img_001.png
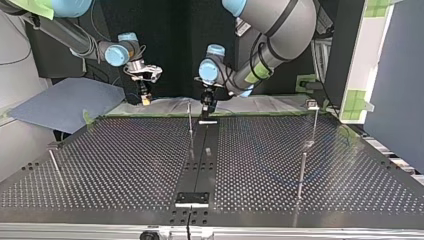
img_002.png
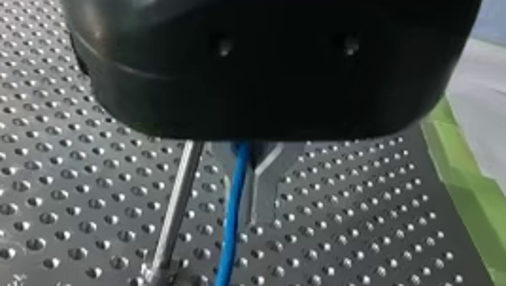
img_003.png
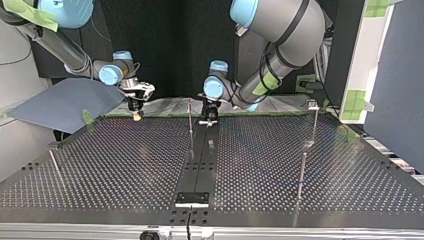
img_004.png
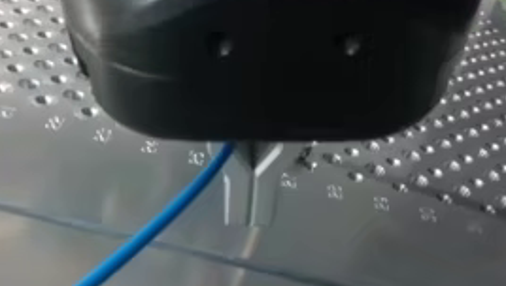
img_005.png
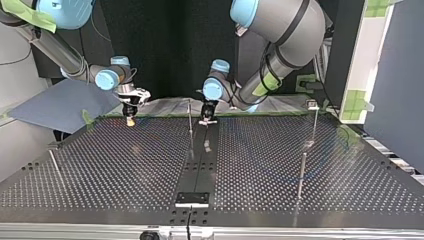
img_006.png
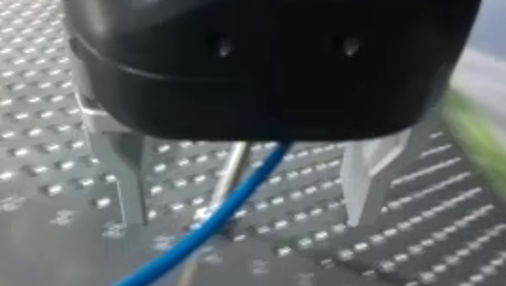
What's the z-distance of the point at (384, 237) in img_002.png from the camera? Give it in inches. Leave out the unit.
13.9
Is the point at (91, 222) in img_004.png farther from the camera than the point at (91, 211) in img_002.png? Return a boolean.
false
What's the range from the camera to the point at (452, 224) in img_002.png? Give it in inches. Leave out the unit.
15.3
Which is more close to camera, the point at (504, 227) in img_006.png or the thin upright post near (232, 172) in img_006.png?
thin upright post near (232, 172) in img_006.png
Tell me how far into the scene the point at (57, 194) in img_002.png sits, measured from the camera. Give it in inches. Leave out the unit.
11.8
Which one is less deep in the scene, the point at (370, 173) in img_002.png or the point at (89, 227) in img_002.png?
point at (89, 227) in img_002.png
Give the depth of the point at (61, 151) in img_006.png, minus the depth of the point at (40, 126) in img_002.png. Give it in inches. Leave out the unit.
-3.7
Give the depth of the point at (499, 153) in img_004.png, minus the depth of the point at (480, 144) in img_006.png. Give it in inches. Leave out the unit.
-6.0
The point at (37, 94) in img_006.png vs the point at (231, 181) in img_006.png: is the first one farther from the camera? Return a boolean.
true
